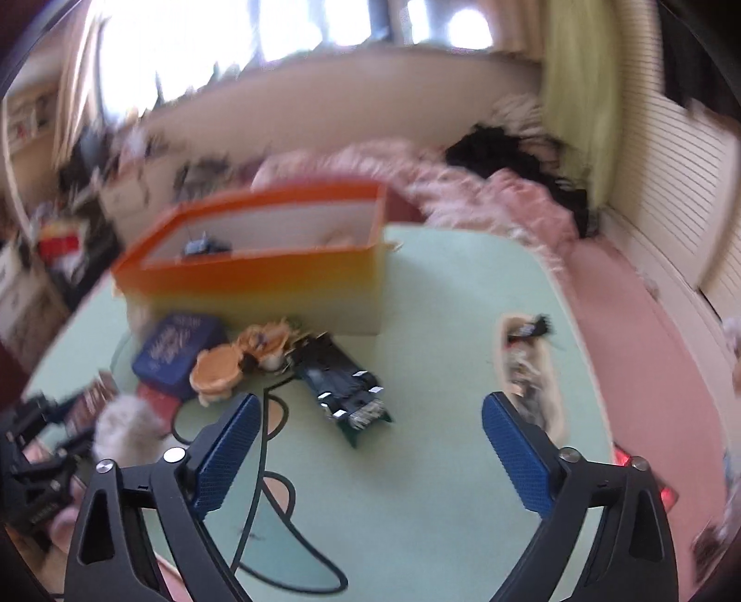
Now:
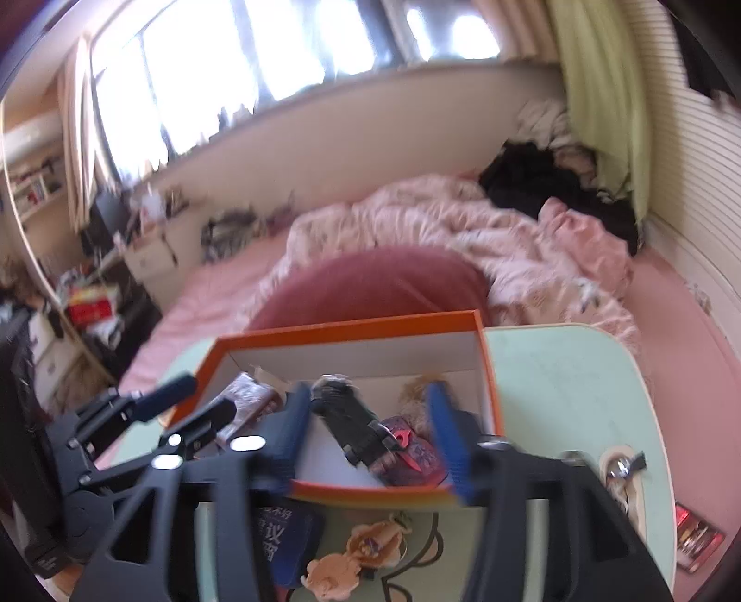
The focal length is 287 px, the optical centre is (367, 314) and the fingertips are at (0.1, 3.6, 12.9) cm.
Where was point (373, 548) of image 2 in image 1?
[258, 340]
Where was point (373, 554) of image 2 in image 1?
[258, 347]
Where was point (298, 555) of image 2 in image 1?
[194, 352]
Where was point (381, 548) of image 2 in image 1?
[266, 341]
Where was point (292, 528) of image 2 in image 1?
[198, 334]
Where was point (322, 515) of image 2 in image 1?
[225, 326]
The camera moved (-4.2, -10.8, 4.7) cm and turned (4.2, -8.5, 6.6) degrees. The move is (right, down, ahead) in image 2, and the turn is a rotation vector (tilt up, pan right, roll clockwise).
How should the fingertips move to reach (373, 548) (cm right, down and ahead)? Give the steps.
Same point in image 1: (258, 340)
Lens distortion: too large to triangulate
Depth by eye ≈ 13.6 cm
Right of the camera ≈ 0.3 cm
Down from the camera ≈ 14.7 cm
From the fingertips = (right, down, depth) − fingertips = (0.3, 14.7, 13.6) − (0.1, 3.6, 12.9) = (0.2, 11.1, 0.7) cm
Would closing now pinch that exact spot? no
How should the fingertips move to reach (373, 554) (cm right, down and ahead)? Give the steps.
Same point in image 1: (258, 347)
Lens distortion: too large to triangulate
Depth by eye ≈ 13.3 cm
Right of the camera ≈ 0.4 cm
Down from the camera ≈ 15.1 cm
From the fingertips = (right, down, depth) − fingertips = (0.4, 15.1, 13.3) − (0.1, 3.6, 12.9) = (0.3, 11.5, 0.4) cm
Would closing now pinch that exact spot? no
